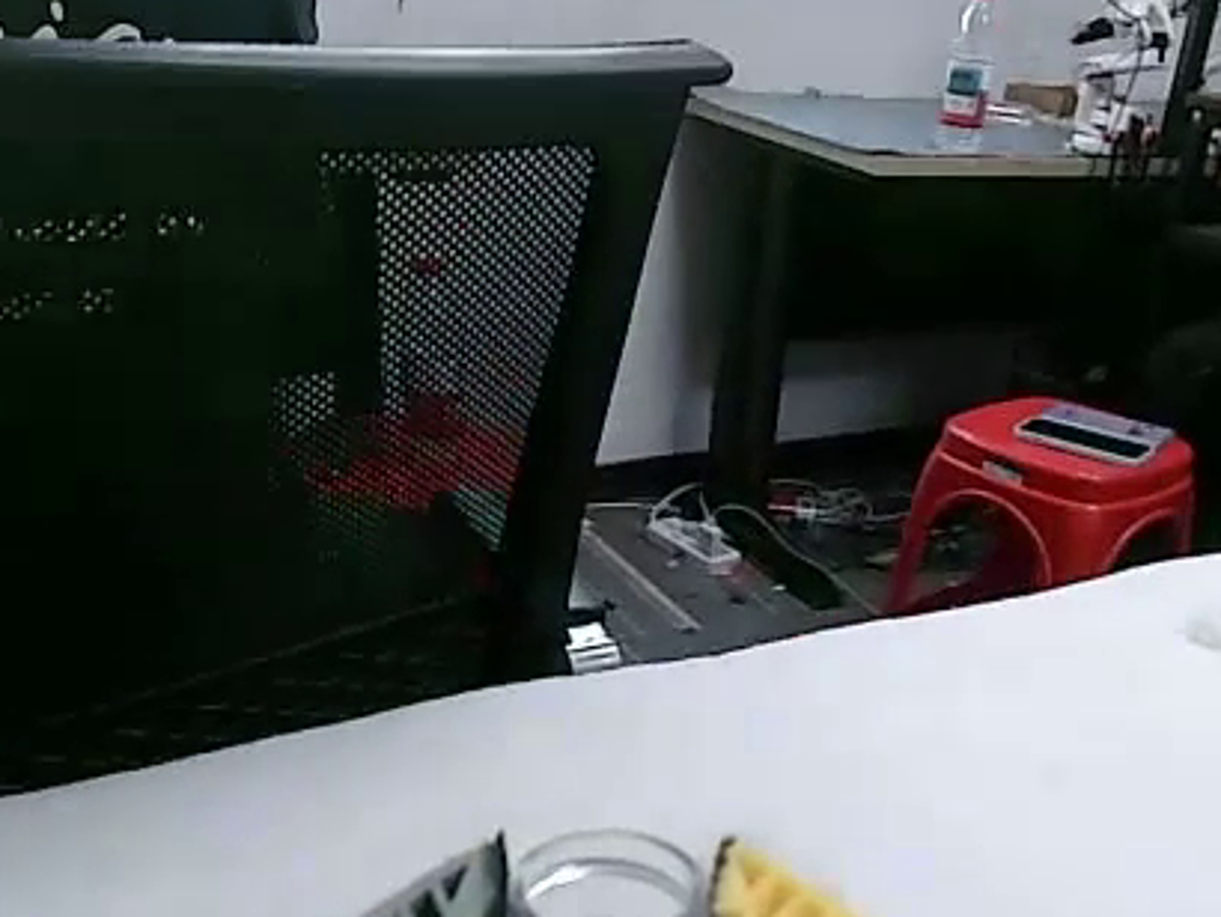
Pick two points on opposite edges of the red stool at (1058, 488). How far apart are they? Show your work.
Physical span ≈ 33.3 cm
Edges: (908, 515), (1189, 466)
Span in the image = √((1189 − 908)² + (515 − 466)²) = 285 px
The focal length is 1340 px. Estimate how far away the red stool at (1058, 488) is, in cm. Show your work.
Depth = focal length × physical span ÷ span in the image = 1340 × 33.3 ÷ 285 = 156.6 cm
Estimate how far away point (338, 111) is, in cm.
42.2
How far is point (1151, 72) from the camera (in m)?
1.868
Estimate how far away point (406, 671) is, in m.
0.637
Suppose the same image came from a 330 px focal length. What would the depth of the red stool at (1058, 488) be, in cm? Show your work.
Depth = focal length × physical span ÷ span in the image = 330 × 33.3 ÷ 285 = 38.6 cm
